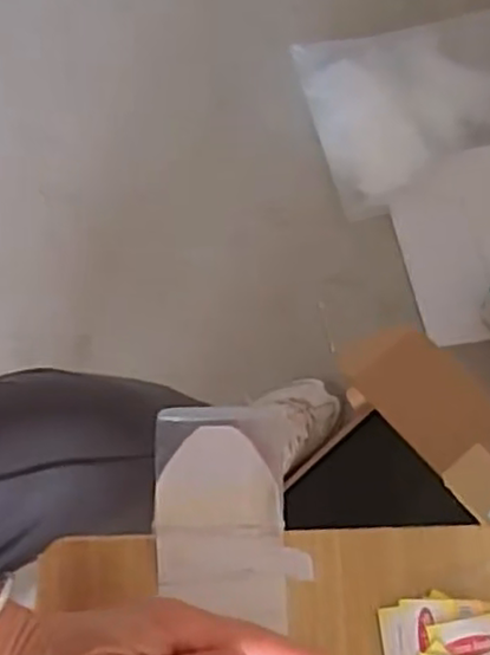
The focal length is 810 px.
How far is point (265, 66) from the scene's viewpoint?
1626 mm

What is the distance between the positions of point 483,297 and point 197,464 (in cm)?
87.5

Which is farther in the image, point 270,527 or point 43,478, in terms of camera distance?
point 43,478

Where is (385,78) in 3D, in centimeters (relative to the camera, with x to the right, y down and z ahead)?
(26.2, -45.8, 151.8)

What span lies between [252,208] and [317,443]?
0.488 m

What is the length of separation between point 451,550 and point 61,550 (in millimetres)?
204

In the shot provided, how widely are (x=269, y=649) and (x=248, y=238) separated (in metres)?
1.007

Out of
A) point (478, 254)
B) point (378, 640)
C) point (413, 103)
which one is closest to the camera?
point (378, 640)

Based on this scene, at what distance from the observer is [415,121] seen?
57.35 inches

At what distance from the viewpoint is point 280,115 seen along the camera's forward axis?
4.850 feet

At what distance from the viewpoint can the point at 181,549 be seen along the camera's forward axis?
0.412 m

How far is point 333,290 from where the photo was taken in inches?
48.52

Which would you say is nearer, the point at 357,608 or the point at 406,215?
the point at 357,608

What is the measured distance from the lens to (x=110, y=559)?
41.1 centimetres

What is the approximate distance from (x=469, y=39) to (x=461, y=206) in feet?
1.472

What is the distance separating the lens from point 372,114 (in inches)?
57.53

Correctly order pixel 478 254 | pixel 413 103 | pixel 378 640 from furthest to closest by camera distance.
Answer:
pixel 413 103, pixel 478 254, pixel 378 640

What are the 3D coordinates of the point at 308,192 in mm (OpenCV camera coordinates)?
(106, -219, 1332)

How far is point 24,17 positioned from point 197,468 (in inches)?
68.94

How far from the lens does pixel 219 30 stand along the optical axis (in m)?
1.816

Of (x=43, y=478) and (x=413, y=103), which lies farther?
(x=413, y=103)

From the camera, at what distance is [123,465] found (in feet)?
1.624

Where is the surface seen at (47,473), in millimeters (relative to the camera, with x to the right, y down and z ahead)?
(-116, 87, 473)
